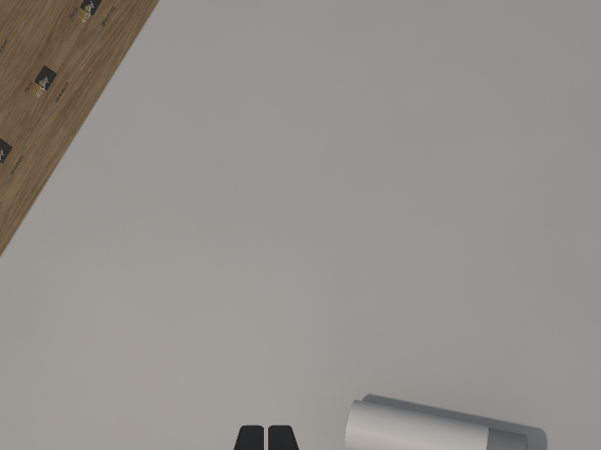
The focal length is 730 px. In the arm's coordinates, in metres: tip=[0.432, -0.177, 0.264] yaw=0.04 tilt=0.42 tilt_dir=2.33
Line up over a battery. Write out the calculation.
Battery: at (437, 443)
Going straight down, the gripper lands at: (397, 354)
Error right in the picture ≈ 0.018 m
Error up in the picture ≈ -0.033 m
Picture right, in the arm's axes = (cos(yaw), sin(yaw)) = (cos(0.04), sin(0.04)) = (0.999, 0.040)
Picture up, in the arm's axes = (-sin(yaw), cos(yaw)) = (-0.040, 0.999)
Move = error right × picture right + error up × picture up = 0.018 × (0.999, 0.040) + (-0.033) × (-0.040, 0.999) = (0.019, -0.032) m
Target = tip + move = (0.432, -0.177) + (0.019, -0.032) = (0.451, -0.209) m
Length of the move = √(0.019² + (-0.032)²) = 0.037 m
Already lined up (within 0.02 m)? 0.037 ≥ 0.02, so no
